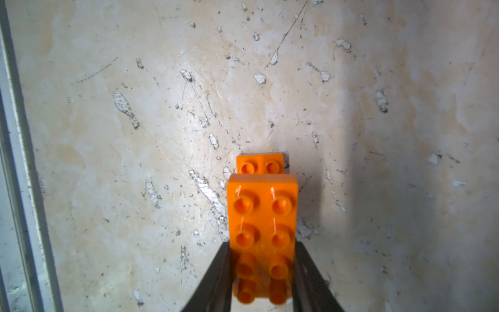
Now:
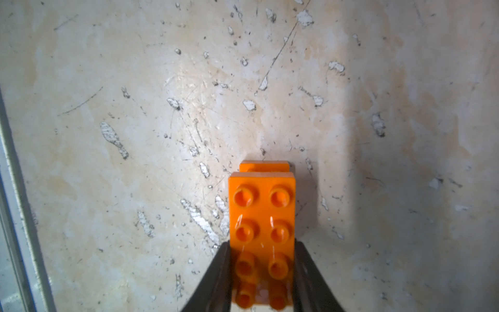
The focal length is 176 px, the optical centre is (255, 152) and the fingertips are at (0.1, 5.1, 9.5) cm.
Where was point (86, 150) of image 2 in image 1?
[98, 119]
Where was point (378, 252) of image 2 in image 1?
[379, 225]
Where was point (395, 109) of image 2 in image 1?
[397, 86]
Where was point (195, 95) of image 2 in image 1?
[207, 67]
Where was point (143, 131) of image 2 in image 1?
[155, 101]
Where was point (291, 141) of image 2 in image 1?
[298, 114]
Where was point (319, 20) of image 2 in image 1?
[328, 0]
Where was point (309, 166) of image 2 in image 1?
[315, 140]
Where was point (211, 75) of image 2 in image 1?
[224, 48]
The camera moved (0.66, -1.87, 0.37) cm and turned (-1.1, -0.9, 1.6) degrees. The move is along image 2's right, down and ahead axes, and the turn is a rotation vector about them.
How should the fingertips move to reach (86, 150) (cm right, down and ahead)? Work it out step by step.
In image 1: (98, 119)
Lens distortion: small, but non-square pixels can throw off triangulation
Estimated depth ≈ 11.5 cm
Right of the camera = (x - centre x) × depth / focal length = (86 - 255) × 11.5 / 176 = -11.0 cm
Down from the camera = (y - centre y) × depth / focal length = (150 - 152) × 11.5 / 176 = -0.1 cm
Offset = (right, down, depth) - fingertips = (-11.0, -0.1, 11.5) - (0.1, 5.1, 9.5) = (-11.1, -5.2, 2.0) cm
Would the fingertips close on that exact spot? no
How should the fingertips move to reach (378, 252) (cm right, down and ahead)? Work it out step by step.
In image 1: (379, 225)
Lens distortion: small
With the camera's turn undone = (379, 225) rotated by (1.1, 0.9, -1.6) degrees = (384, 218)
Disparity in y = 218 - 252 = -34 px
Pixels from centre = 218 - 152 = 66 px
Depth = (focal length × move down - pixels from centre × move ahead) / disparity = (176 × (-1.87) - 66 × 0.37) / (-34) = (-329.12 - 24.42) / (-34) = -353.54 / (-34) = 10.4 cm
Right of the camera ≈ 7.3 cm
Down from the camera ≈ 5.5 cm
Offset = (right, down, depth) - fingertips = (7.3, 5.5, 10.4) - (0.1, 5.1, 9.5) = (7.2, 0.4, 0.9) cm
Would the fingertips close on that exact spot? no
